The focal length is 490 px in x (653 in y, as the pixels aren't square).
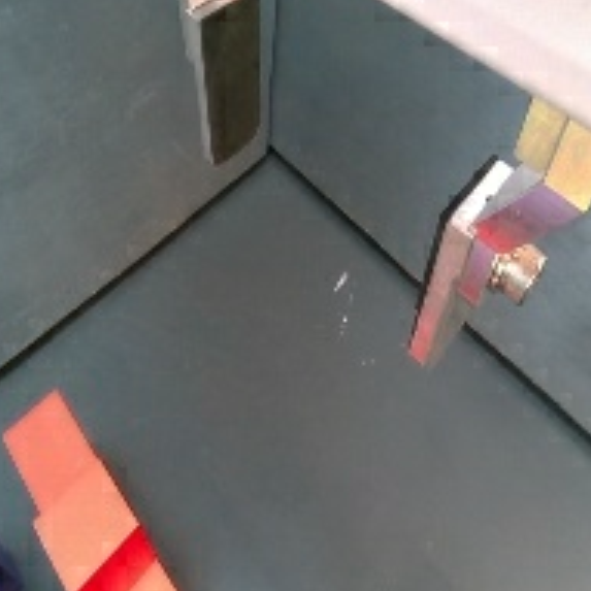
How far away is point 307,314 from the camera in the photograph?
0.364 metres

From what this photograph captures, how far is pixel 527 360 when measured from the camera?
1.089 ft

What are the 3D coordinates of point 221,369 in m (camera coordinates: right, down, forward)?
(-0.052, 0.039, 0.339)

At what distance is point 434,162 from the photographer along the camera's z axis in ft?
1.174

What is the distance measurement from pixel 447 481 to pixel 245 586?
133 mm

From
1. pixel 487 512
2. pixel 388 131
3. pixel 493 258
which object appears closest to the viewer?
pixel 493 258

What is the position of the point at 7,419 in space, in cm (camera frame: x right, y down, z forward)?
(-19.3, 6.2, 31.7)

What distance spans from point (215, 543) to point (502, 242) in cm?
23.0

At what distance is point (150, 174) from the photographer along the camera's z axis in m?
0.381

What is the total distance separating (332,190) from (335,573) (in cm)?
23.4

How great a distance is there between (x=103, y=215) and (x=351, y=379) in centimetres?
20.4

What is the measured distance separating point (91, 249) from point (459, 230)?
1.020 ft

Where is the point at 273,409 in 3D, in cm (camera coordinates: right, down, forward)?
(-1.5, 5.8, 32.4)

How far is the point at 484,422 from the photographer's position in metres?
0.323

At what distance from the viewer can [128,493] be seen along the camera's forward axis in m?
0.295

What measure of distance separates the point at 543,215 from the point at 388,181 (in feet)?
0.956

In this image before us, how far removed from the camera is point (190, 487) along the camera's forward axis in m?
0.297

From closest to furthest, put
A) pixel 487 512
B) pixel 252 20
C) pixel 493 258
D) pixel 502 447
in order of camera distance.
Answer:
pixel 493 258
pixel 252 20
pixel 487 512
pixel 502 447

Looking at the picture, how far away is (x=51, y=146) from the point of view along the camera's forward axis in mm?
343

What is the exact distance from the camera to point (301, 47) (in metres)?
0.417

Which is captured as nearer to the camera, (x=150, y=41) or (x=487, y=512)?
(x=487, y=512)

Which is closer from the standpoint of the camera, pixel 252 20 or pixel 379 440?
pixel 252 20

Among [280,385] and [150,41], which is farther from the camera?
[150,41]
